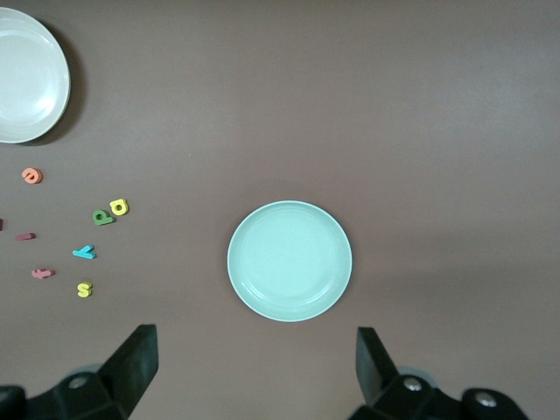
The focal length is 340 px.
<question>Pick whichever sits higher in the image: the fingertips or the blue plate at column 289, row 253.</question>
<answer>the blue plate at column 289, row 253</answer>
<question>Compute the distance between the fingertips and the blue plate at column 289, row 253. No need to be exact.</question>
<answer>approximately 392 mm</answer>
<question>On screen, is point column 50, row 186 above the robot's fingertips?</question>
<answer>yes</answer>
